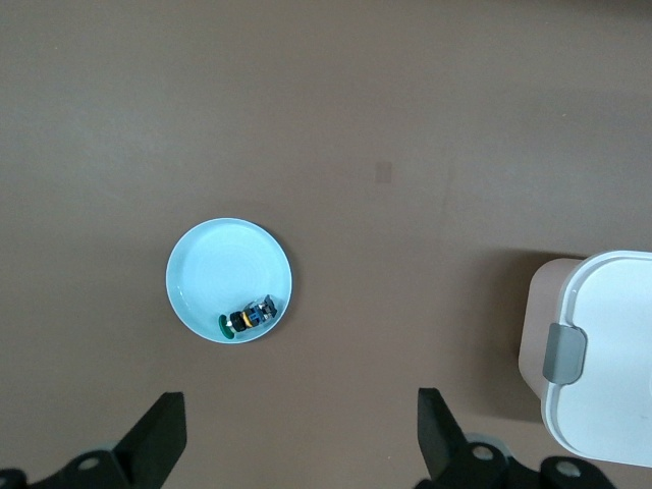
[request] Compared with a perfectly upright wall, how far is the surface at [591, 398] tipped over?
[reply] Roughly 89°.
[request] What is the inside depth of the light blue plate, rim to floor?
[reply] Roughly 1.6 cm.
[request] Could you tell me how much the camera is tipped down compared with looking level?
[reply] Roughly 85°.
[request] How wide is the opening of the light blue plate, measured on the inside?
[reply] Roughly 17.2 cm.
